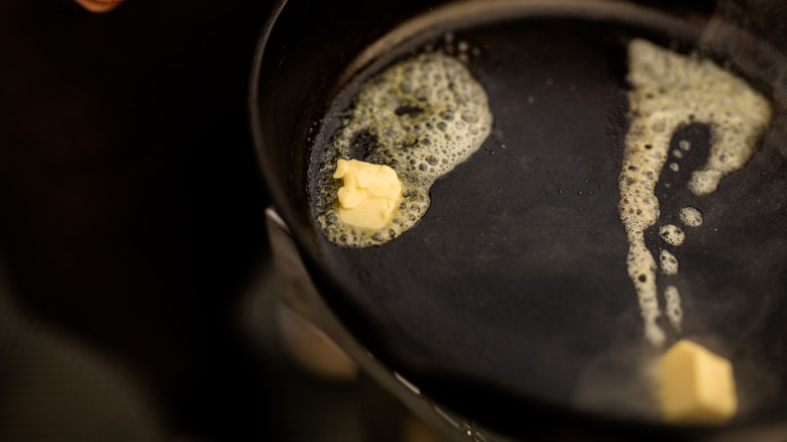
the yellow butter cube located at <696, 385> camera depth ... 26.8 centimeters.
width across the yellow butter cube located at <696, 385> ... 2.3 centimeters.
